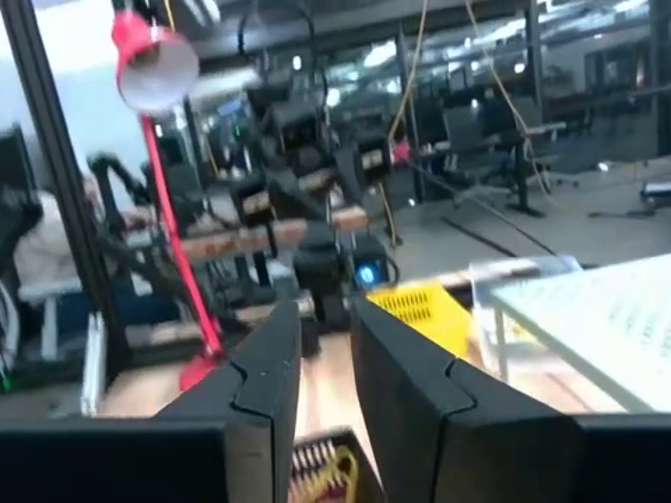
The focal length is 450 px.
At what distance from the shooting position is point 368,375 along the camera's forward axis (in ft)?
0.304

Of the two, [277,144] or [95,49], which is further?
[95,49]

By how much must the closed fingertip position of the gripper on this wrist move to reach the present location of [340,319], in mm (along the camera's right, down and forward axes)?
(6, 90, 627)

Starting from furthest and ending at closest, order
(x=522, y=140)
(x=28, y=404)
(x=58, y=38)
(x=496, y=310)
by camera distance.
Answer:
(x=522, y=140)
(x=58, y=38)
(x=28, y=404)
(x=496, y=310)

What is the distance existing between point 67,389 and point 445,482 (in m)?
0.801

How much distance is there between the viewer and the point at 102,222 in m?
0.689

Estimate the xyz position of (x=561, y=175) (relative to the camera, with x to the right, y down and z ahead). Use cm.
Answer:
(202.1, -69.0, 432.1)

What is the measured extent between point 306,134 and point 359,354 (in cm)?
43.3

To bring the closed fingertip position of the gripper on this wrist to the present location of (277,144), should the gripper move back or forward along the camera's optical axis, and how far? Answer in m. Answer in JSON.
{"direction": "forward", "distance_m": 0.401}

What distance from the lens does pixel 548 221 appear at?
3.841 metres

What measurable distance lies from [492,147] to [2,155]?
388.4cm

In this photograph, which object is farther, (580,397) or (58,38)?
(58,38)

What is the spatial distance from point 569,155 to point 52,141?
4.493 m

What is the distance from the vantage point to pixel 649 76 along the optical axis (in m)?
4.099

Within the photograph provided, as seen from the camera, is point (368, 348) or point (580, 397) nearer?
point (368, 348)

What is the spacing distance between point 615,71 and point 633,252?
1975 millimetres

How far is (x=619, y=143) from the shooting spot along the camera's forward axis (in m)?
4.242

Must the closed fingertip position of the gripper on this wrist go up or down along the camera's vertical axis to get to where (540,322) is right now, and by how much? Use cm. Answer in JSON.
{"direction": "down", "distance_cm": 3.4}

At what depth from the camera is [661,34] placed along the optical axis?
3967 mm

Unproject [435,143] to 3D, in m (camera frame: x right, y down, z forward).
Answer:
(0.849, -0.937, 4.040)

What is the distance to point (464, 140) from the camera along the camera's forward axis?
13.207 feet

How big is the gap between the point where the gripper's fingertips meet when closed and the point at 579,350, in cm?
25.6

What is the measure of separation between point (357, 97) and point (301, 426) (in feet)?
13.208

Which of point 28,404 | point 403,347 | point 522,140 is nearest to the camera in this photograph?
point 403,347

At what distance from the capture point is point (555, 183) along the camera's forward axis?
434.9cm

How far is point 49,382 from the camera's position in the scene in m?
0.723

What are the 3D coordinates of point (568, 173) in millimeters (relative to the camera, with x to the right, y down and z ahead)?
(2088, -703, 4333)
